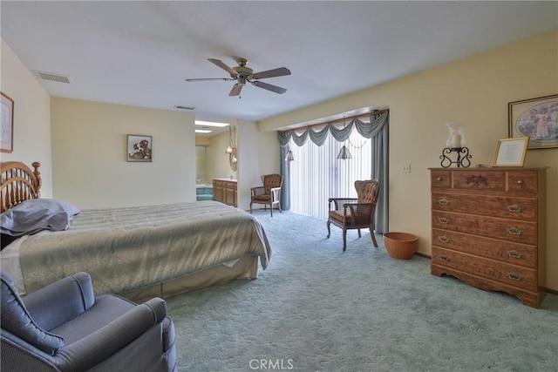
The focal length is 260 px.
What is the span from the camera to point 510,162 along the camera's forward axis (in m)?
2.48

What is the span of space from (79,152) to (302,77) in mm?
4322

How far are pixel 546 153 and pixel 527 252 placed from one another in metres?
1.00

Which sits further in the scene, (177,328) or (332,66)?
(332,66)

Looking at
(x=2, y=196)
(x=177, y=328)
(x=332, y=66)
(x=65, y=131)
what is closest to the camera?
(x=177, y=328)

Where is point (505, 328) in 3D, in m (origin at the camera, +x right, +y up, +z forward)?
(1.73, -1.10, 2.01)

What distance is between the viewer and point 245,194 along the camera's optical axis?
23.2 feet

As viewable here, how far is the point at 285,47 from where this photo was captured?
108 inches

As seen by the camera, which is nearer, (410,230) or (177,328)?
(177,328)

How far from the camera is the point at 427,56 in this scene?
118 inches

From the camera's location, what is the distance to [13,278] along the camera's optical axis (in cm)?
183

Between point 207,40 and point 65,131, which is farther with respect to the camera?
point 65,131

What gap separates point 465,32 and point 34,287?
4.19 metres

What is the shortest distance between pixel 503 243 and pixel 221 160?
26.4 ft

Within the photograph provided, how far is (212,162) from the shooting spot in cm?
1001

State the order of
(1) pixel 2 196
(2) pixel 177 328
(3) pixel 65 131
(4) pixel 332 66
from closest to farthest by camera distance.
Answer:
(2) pixel 177 328, (1) pixel 2 196, (4) pixel 332 66, (3) pixel 65 131

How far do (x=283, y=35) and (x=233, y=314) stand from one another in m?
2.59

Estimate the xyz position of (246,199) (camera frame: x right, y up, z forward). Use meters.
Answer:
(-0.89, -0.38, 7.09)

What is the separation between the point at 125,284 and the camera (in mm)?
2230

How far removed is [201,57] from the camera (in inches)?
118

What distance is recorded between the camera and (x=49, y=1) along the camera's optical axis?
1990mm

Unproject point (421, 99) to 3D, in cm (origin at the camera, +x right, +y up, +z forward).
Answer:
(192, 116, 353)

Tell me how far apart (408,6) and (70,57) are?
3524mm
